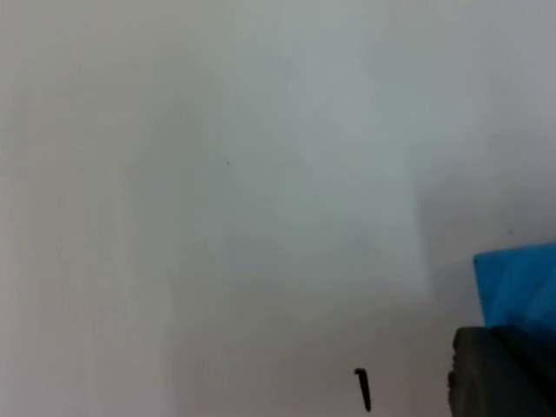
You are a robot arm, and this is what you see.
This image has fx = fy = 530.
Q: What's the z-distance of the spot at pixel x=446, y=195 from the camera?
[1] 15.2cm
[2] 43.8cm
[3] 25.8cm
A: 1
Q: Give me the range from the camera to the spot at pixel x=400, y=279.
[1] 22.3cm
[2] 9.4cm
[3] 14.5cm
A: 3
Q: I need the actual distance from the spot at pixel x=353, y=384 to the spot at pixel x=29, y=209, not the on-screen one.
[1] 9.1cm
[2] 14.0cm
A: 1
